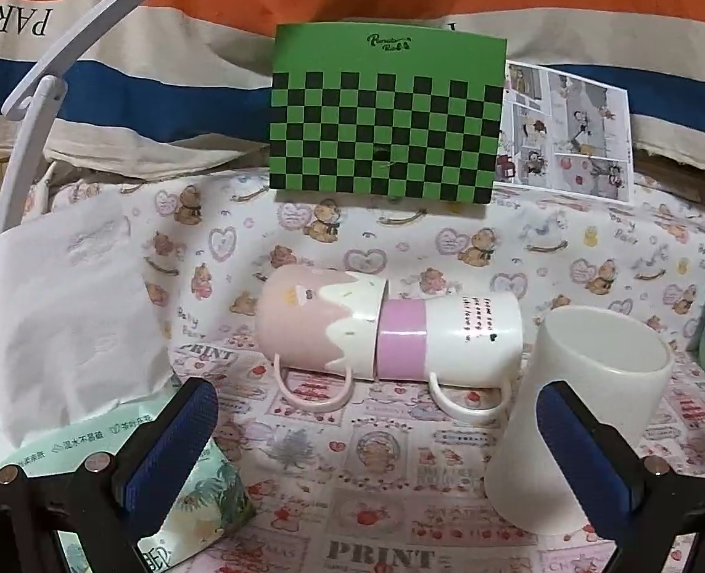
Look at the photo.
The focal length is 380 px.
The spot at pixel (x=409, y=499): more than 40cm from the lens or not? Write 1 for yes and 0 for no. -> 0
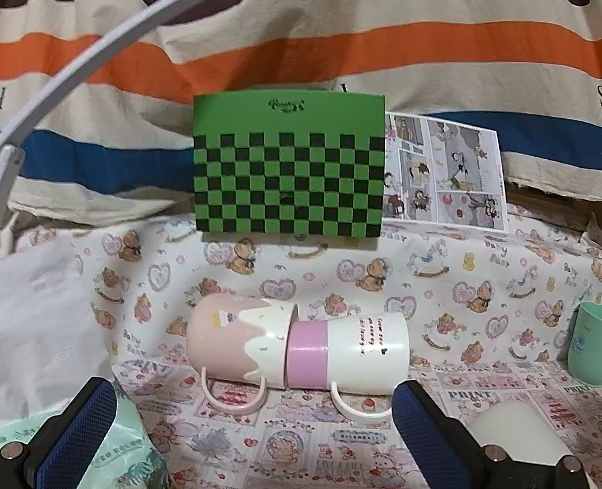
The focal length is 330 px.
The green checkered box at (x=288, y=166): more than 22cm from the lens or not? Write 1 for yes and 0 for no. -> 1
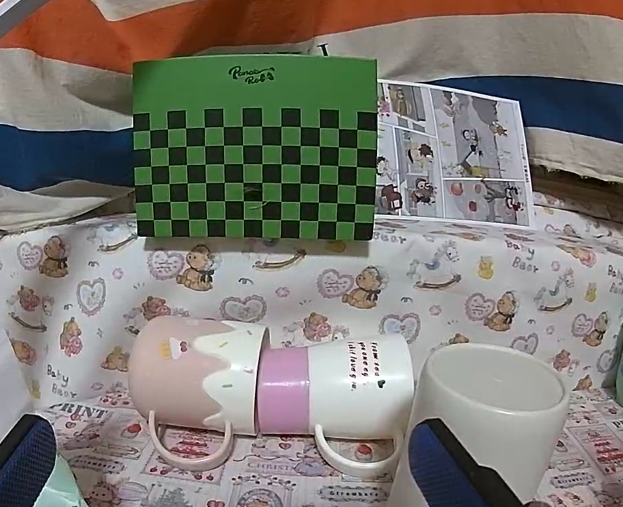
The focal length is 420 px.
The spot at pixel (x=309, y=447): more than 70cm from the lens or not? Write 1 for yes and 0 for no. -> 0
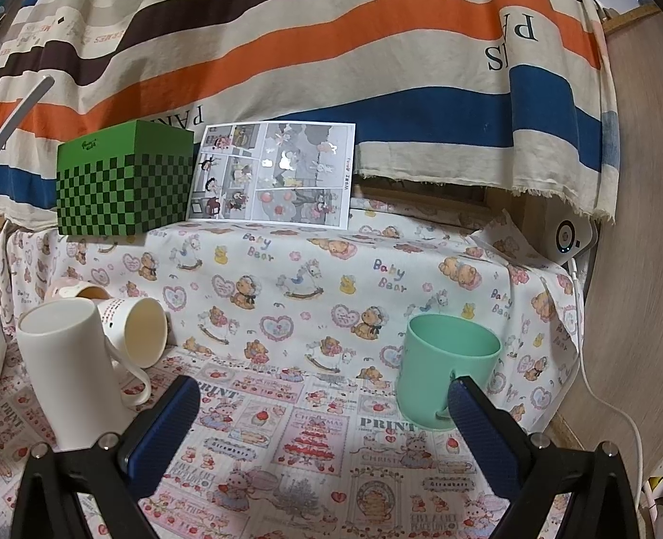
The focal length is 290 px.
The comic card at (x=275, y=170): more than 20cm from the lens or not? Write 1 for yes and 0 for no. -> 1
